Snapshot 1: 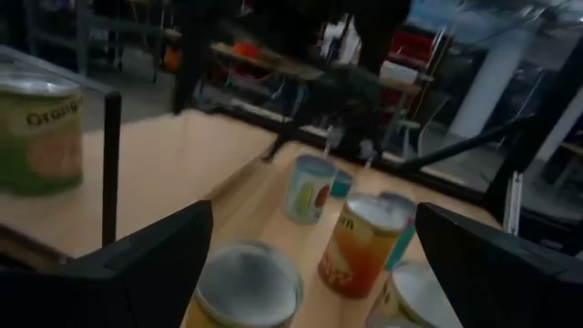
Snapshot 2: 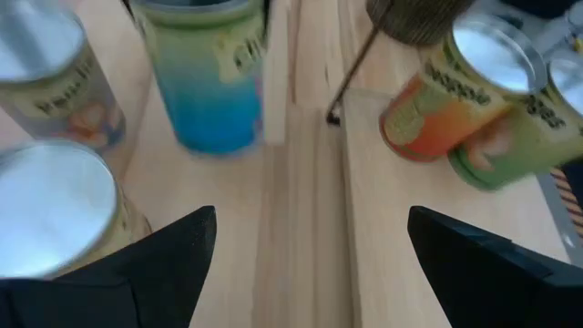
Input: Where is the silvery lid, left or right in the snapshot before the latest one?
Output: left
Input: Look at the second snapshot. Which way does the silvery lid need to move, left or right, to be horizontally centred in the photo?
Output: left
